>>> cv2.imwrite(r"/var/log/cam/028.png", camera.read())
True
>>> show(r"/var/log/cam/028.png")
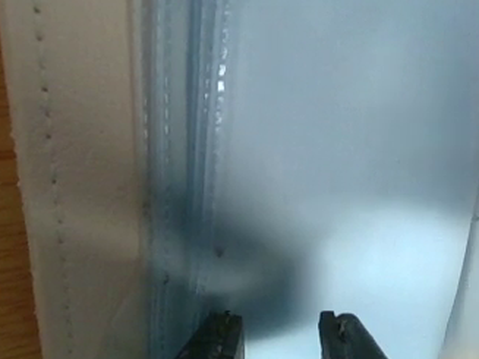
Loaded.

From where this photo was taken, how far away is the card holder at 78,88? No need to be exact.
Looks like 69 millimeters.
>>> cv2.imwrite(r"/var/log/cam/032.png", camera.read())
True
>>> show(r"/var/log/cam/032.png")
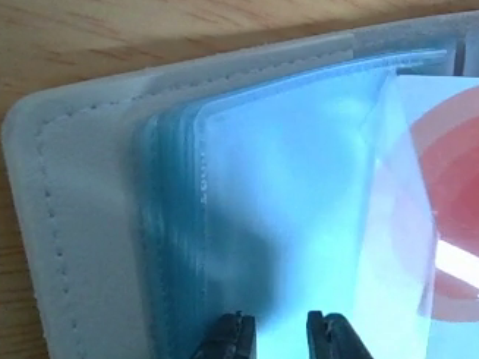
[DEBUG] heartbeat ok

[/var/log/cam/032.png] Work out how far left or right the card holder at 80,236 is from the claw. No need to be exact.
Around 28 millimeters to the left.
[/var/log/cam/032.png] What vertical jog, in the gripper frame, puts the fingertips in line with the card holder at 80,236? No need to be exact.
About 26 millimeters up.
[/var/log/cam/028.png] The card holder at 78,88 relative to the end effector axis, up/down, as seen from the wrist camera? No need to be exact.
I'd say 48 millimeters up.
